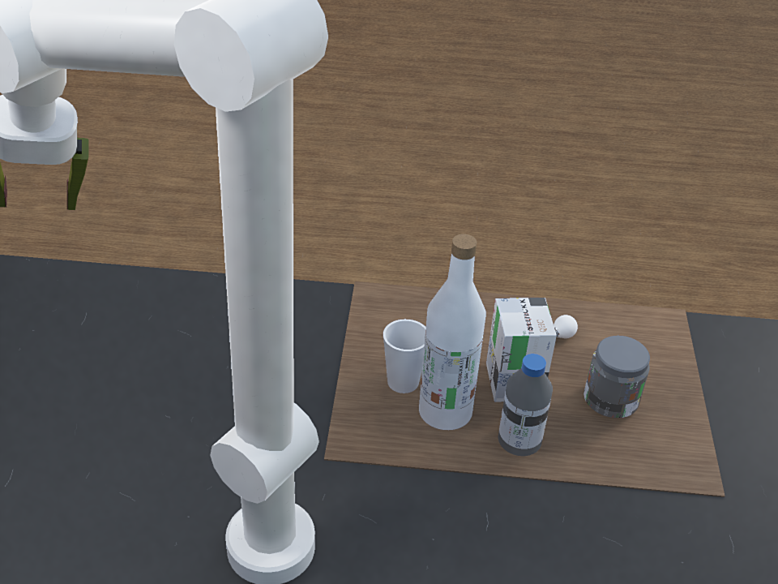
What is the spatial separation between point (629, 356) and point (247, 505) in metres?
0.568

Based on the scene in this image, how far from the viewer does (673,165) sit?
11.053ft

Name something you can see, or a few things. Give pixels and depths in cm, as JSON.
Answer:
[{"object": "bottle", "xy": [453, 343], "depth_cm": 128.3}, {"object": "box", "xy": [518, 338], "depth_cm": 135.5}]

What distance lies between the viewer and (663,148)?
3.445 m

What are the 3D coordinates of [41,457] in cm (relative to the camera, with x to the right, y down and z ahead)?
(-46.1, 21.9, 132.9)

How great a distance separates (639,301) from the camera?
282.3cm

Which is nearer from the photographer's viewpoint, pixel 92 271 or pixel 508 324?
pixel 508 324

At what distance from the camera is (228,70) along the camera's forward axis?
0.752m

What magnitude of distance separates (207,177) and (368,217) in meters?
0.550

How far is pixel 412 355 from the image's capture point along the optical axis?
1.381 metres

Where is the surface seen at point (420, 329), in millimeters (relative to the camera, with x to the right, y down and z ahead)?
(44, 53, 1418)

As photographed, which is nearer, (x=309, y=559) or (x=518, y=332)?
(x=309, y=559)

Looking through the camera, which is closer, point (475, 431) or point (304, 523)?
point (304, 523)

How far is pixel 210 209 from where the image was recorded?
3071 mm

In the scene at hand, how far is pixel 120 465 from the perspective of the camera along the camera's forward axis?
1.324m

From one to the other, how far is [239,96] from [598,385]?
2.627 feet

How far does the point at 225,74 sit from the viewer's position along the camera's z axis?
0.756 metres

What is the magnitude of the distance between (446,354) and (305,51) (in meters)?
0.599
